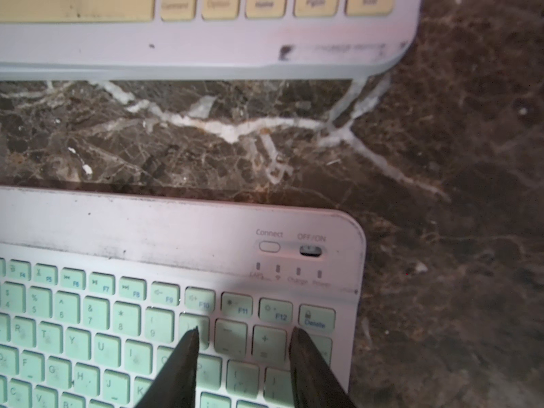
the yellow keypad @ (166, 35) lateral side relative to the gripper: left
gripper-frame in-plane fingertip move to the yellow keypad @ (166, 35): left 3 cm; up 10 cm
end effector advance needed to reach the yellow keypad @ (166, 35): 5 cm
